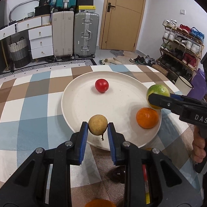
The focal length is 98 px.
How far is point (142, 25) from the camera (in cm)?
205.0
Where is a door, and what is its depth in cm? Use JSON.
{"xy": [122, 23], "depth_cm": 192.9}
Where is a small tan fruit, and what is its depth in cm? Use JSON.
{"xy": [97, 124], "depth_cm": 11.9}
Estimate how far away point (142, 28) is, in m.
2.136
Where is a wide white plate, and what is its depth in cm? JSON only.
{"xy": [81, 101], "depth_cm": 22.4}
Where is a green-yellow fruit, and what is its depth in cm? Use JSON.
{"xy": [157, 91], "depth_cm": 15.3}
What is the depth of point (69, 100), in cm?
20.5
